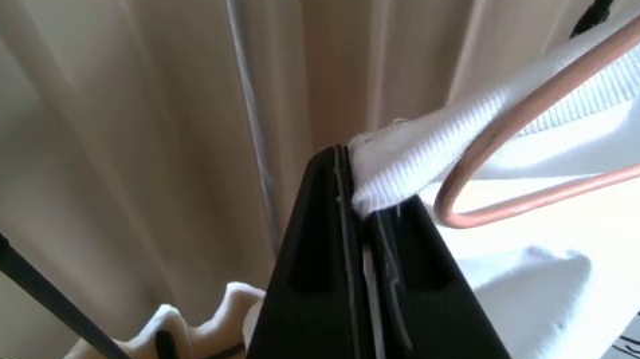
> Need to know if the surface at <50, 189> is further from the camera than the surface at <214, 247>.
no
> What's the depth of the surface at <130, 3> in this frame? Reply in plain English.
Its depth is about 567 mm.
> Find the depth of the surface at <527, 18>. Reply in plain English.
Estimated at 808 mm.
